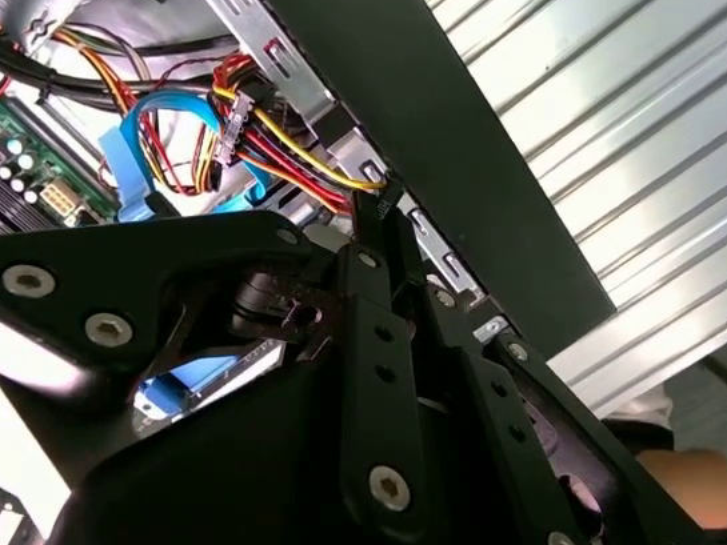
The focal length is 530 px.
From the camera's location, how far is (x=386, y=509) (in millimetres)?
62

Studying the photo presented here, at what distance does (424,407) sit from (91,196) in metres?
0.290

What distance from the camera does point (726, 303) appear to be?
17.44 inches

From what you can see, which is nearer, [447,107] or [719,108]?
[447,107]

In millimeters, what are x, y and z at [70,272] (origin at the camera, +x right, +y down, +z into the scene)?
(-43, 0, 75)

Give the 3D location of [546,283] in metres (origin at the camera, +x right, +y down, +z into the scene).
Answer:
(0.068, 0.004, 0.198)

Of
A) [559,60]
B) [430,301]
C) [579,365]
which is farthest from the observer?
[579,365]

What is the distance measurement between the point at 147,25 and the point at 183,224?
247 mm

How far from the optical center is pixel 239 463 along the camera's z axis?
2.62 inches

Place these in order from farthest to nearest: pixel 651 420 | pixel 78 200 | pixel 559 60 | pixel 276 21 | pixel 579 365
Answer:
pixel 651 420 → pixel 579 365 → pixel 559 60 → pixel 78 200 → pixel 276 21

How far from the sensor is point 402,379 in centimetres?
8.6

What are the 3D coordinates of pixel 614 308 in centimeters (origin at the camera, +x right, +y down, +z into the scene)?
(9.7, 1.4, 20.8)

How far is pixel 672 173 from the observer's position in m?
0.386

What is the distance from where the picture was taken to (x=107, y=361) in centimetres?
6.7

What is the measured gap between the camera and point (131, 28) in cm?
28.8

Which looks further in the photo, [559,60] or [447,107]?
[559,60]

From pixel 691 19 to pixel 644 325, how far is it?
23.0 centimetres

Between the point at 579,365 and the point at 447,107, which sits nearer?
the point at 447,107

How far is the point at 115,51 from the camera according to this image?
275 millimetres

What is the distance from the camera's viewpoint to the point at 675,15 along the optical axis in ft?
1.096

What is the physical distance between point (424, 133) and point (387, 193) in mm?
22

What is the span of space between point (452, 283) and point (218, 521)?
150mm

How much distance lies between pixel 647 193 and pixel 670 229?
3.9cm
